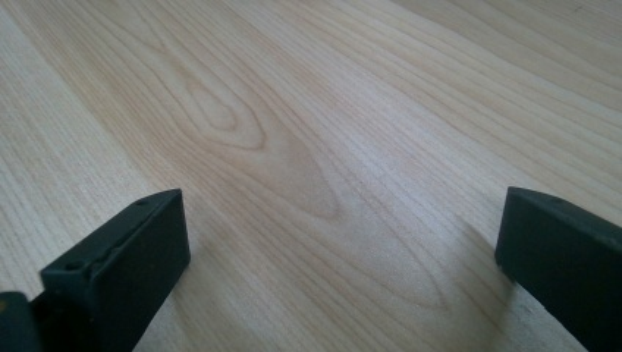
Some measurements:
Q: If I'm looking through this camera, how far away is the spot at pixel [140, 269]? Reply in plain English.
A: By my estimate, the spot at pixel [140, 269] is 6.4 cm from the camera.
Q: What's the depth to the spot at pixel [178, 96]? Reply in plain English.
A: The camera sees the spot at pixel [178, 96] at a depth of 12.5 cm.
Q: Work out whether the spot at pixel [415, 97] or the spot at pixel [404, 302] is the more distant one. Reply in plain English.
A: When the spot at pixel [415, 97] and the spot at pixel [404, 302] are compared by camera distance, the farther is the spot at pixel [415, 97].
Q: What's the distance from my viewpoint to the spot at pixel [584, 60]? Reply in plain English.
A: Looking through the camera, the spot at pixel [584, 60] is about 13.2 cm away.
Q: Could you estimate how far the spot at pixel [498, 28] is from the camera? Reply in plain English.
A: The z-distance from the camera to the spot at pixel [498, 28] is 14.1 cm.
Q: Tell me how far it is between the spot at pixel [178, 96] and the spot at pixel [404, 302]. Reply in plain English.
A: Between the spot at pixel [178, 96] and the spot at pixel [404, 302], the distance is 10.9 cm.
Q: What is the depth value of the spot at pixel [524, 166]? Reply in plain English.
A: The distance between the lens and the spot at pixel [524, 166] is 11.0 cm.
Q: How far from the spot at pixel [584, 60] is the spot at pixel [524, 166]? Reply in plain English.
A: Going straight from the spot at pixel [524, 166] to the spot at pixel [584, 60] covers 6.4 cm.
